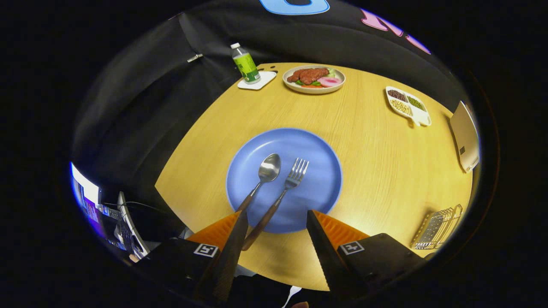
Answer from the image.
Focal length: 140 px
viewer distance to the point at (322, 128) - 11.6 inches
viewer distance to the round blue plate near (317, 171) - 9.3 inches
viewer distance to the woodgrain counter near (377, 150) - 9.3 inches
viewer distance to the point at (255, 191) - 9.3 inches
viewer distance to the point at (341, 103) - 12.6 inches
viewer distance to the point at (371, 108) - 11.3 inches
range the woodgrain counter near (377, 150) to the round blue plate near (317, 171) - 5.6 inches
